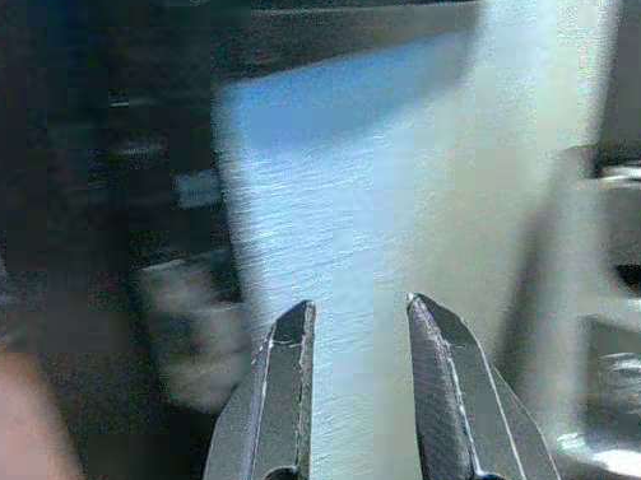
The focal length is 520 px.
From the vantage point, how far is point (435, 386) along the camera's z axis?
0.082 metres

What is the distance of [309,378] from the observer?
8.3cm

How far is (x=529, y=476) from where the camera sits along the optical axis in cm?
6.4

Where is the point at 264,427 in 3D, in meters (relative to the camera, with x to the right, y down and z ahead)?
(-0.008, 0.026, 0.071)

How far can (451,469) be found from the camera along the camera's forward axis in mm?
71

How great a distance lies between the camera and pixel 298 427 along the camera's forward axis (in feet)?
0.231

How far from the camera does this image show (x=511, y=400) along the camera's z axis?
0.243ft

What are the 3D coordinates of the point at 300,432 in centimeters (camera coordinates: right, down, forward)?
(-0.3, 2.6, 7.0)

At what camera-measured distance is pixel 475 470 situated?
66 mm

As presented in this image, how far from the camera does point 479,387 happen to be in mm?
75

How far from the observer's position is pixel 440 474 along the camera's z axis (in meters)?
0.075
